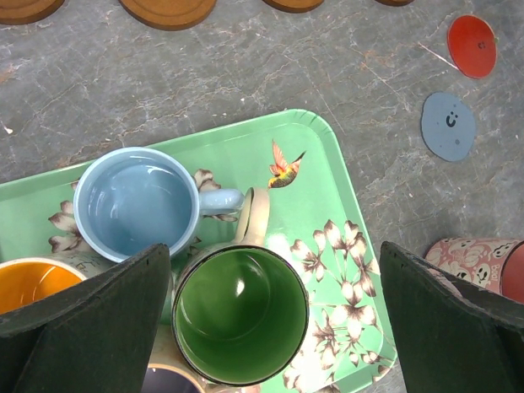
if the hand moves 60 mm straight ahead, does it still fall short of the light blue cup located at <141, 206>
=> yes
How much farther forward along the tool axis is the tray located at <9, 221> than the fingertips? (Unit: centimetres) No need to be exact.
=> 12
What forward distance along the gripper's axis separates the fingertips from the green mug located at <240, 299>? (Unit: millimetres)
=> 77
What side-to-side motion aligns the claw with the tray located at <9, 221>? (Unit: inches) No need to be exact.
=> left 9
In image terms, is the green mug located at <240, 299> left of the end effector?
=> yes
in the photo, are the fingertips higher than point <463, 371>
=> yes
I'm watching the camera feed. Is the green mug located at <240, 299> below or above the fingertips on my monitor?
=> below
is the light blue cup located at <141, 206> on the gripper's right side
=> no
